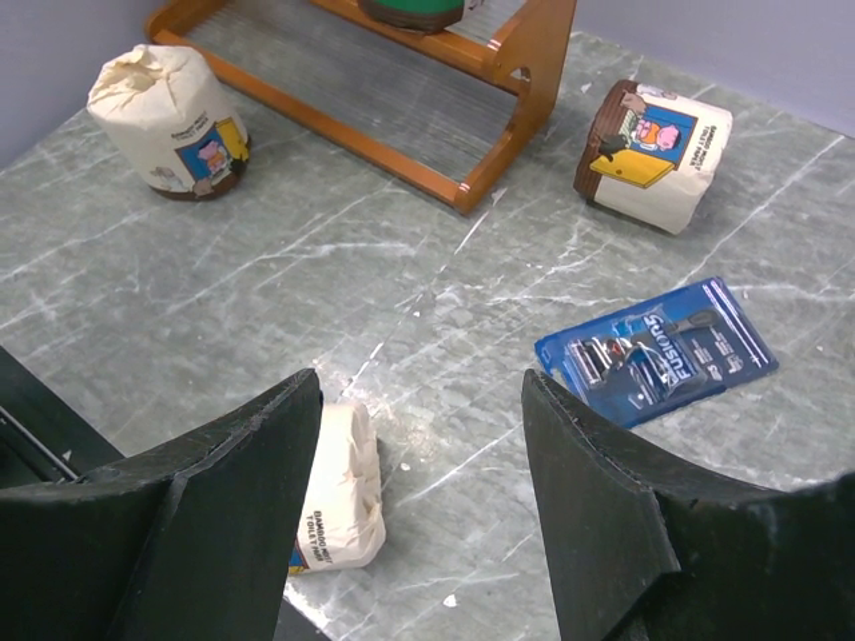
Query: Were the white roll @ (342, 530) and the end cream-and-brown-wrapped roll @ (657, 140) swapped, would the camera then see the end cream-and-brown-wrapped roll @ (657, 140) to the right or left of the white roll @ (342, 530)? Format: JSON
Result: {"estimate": "left"}
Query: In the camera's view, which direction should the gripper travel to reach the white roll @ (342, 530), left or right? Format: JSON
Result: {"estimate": "left"}
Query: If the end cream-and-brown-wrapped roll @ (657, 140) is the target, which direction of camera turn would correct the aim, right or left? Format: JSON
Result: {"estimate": "right"}
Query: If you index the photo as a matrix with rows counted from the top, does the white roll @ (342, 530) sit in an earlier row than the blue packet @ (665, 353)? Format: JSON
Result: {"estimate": "no"}
